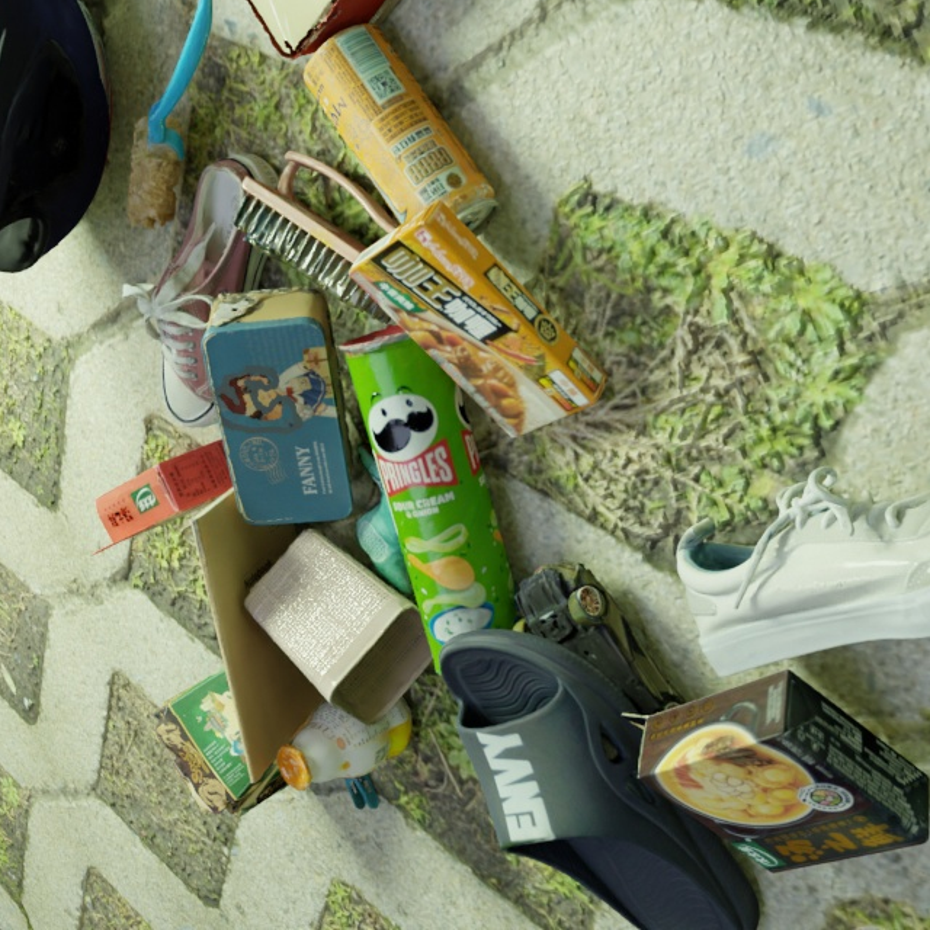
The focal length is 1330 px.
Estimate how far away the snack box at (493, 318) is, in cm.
80.6
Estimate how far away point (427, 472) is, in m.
0.85
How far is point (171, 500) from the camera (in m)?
1.05
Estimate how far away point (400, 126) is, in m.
0.80
